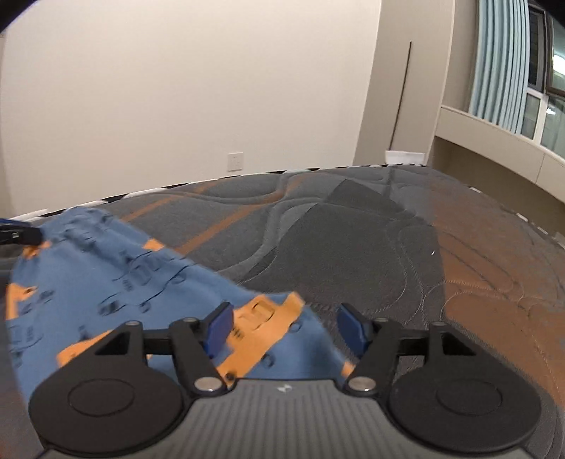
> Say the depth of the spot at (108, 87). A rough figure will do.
30 inches
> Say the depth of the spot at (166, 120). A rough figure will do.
40 inches
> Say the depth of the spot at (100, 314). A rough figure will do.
6 inches
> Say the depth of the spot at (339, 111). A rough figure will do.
61 inches
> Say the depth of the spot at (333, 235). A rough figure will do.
13 inches
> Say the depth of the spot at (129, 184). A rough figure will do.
42 inches
